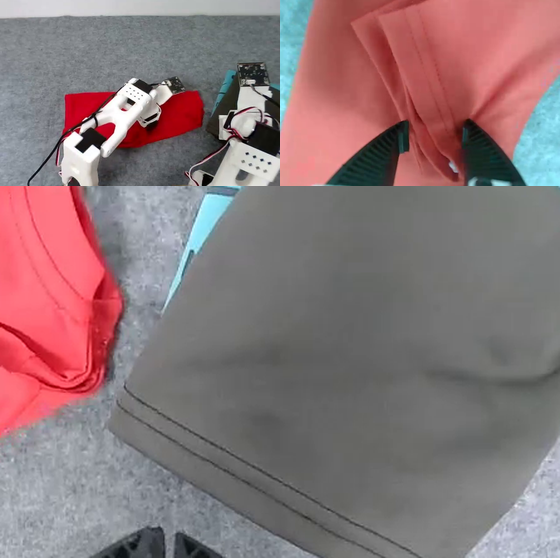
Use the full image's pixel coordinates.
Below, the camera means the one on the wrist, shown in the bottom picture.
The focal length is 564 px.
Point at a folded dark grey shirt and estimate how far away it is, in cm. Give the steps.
Position in the image: (381, 354)
Opposite edges: (211, 234), (554, 442)
Size in pixels = √((554 − 211)² + (442 − 234)²) = 401 px
Physical size ≈ 15.6 cm
Depth = focal length × physical size / size in pixels = 564 × 15.6 / 401 = 21.9 cm
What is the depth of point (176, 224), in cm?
26.3
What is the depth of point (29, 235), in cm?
22.1
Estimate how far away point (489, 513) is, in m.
0.22
